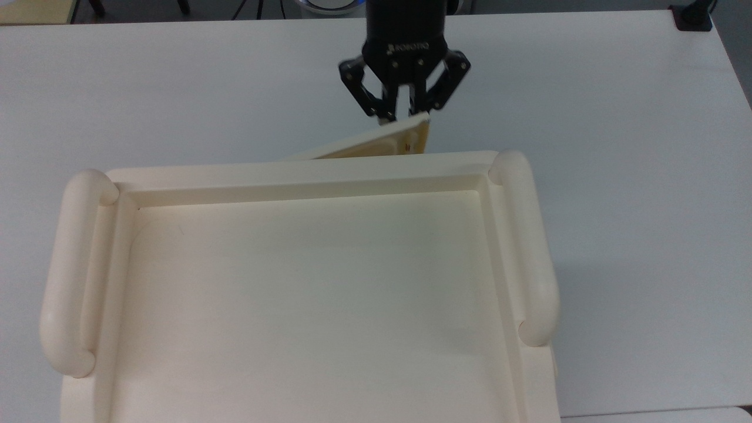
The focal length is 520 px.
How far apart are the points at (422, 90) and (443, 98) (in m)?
0.028
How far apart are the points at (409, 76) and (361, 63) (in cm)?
5.0
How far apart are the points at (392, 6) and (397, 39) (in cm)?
2.9
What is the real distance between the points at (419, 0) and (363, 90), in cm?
10.7
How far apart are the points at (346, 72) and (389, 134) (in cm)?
8.9
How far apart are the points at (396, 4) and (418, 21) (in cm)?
2.4
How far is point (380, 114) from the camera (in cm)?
54.9
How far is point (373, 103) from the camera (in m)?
0.535
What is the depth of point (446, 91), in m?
0.540
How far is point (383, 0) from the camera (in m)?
0.458
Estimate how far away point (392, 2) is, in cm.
45.4
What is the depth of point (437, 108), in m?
0.550
